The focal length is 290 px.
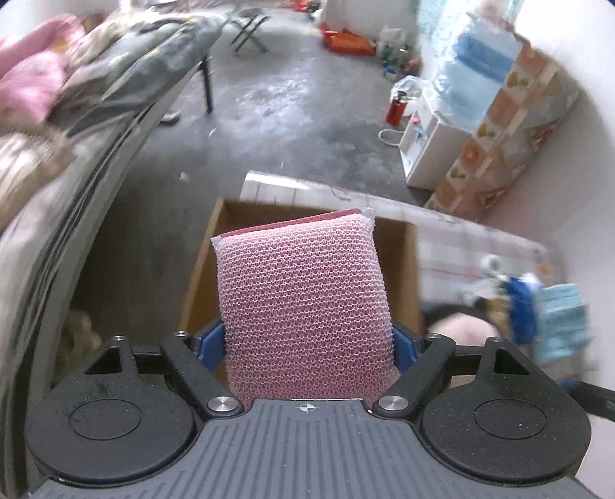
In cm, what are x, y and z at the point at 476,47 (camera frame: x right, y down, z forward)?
(49.9, -61.4, 58.0)

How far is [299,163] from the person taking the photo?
111.9cm

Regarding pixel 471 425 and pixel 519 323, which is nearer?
pixel 471 425

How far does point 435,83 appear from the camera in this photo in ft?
2.673

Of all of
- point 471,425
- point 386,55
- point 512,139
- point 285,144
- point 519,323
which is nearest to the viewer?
point 471,425

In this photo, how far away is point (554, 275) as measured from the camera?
500mm

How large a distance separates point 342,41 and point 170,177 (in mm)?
1587

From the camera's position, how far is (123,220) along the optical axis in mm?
912

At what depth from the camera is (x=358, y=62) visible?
165.3cm

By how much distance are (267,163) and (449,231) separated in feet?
2.617

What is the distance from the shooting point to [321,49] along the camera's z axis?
67.57 inches

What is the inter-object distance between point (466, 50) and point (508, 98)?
0.252 metres

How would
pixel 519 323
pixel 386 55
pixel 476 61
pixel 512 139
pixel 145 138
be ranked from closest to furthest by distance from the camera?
pixel 519 323 → pixel 512 139 → pixel 476 61 → pixel 145 138 → pixel 386 55

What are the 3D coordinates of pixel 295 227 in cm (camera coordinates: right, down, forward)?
(-0.6, -1.2, 12.8)

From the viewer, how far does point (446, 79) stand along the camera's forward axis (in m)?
0.750

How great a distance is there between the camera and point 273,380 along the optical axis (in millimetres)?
107

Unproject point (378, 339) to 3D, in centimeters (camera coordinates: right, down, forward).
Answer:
(2.7, 3.3, 10.5)

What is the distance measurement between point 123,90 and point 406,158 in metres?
1.072

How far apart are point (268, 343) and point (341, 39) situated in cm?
222.3

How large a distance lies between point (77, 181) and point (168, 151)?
757mm

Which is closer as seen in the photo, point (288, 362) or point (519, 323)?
point (288, 362)

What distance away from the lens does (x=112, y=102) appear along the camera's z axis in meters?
0.482
